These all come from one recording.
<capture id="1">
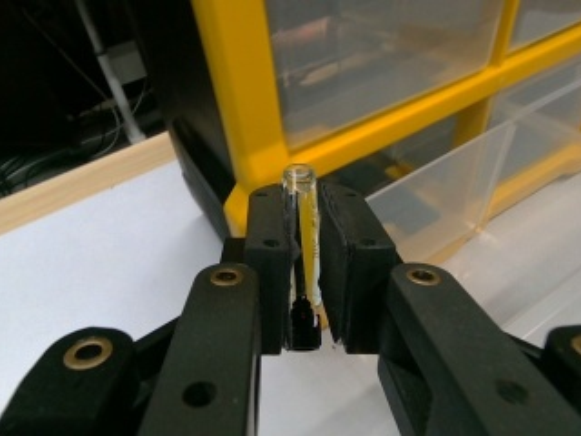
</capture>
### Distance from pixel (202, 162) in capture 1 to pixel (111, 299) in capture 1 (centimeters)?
Straight line: 14.2 cm.

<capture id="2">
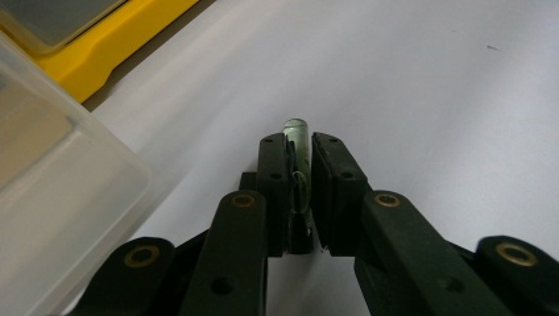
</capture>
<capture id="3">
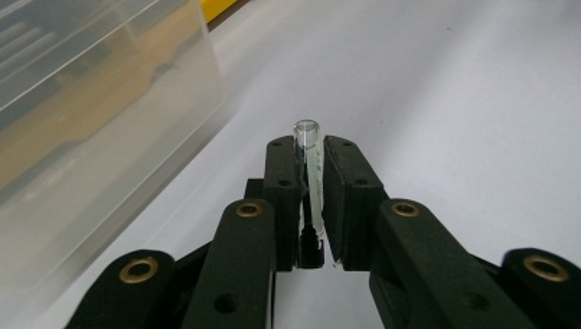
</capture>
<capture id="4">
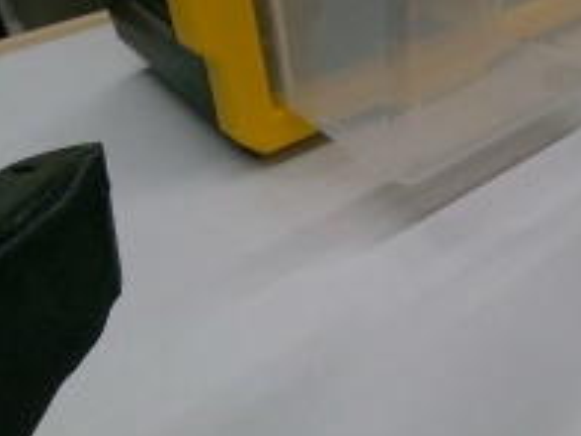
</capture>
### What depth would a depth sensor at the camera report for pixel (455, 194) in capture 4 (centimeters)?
Approximately 23.0 cm.

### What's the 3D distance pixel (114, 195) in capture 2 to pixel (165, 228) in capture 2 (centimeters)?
It's about 2.7 cm.

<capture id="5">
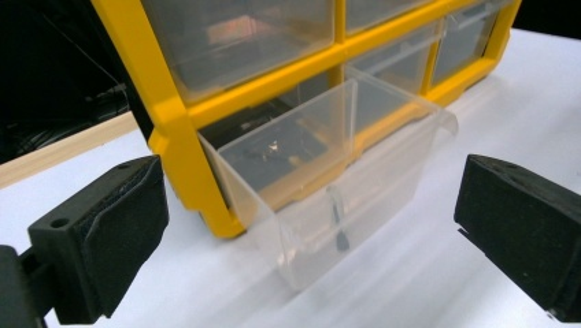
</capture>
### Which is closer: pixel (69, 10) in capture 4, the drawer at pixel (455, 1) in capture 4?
Closer: the drawer at pixel (455, 1) in capture 4

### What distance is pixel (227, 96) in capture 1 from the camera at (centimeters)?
Roughly 12.2 cm.

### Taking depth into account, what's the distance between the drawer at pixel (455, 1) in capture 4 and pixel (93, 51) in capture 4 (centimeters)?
About 27.9 cm.

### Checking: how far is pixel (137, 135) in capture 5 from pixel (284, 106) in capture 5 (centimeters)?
About 24.6 cm.

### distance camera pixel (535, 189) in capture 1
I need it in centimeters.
Around 28.7 cm.

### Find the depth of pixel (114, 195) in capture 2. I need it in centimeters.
Approximately 11.4 cm.

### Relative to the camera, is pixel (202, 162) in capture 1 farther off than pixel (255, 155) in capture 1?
yes

